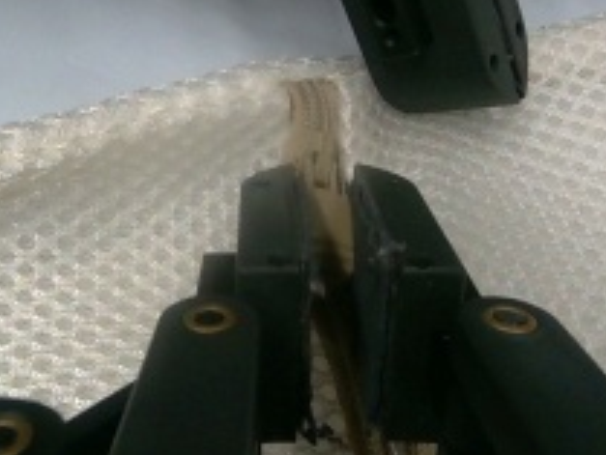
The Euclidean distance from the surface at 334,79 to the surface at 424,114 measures 1 inch.
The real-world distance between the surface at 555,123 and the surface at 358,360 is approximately 3 inches.
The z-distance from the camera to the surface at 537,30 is 5 inches.
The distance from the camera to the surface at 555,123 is 5 inches.
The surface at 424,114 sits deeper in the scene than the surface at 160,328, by 2 inches.
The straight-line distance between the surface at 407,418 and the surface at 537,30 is 4 inches.
